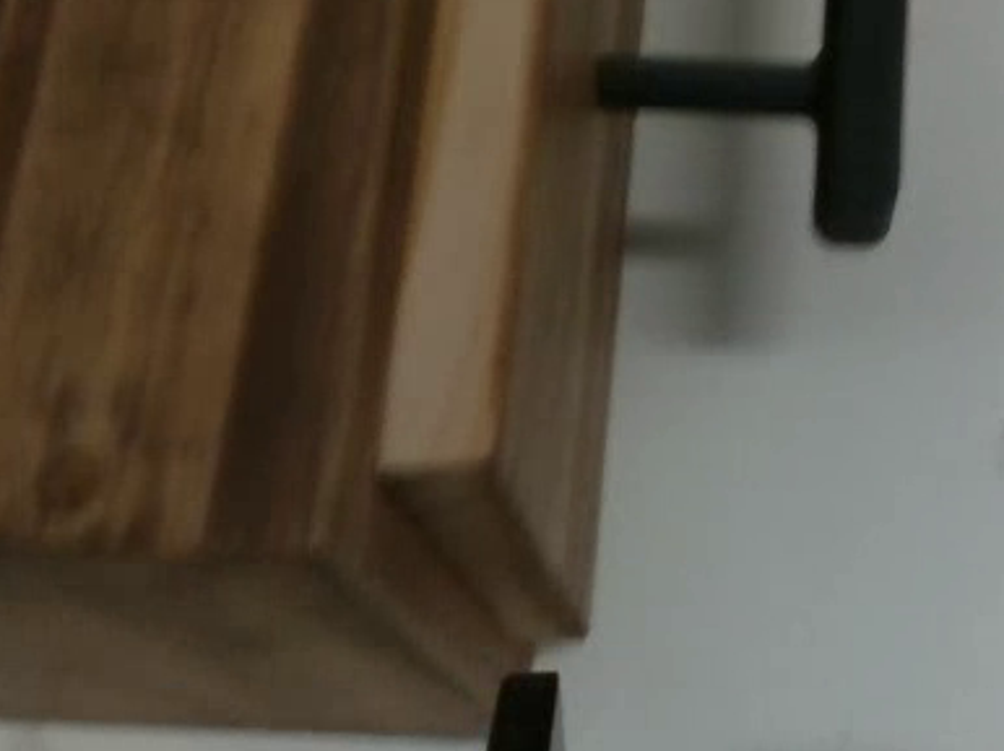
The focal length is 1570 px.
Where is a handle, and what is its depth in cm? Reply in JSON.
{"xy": [849, 92], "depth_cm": 27.5}
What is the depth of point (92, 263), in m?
0.20
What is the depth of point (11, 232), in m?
0.20
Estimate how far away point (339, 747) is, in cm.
30.4
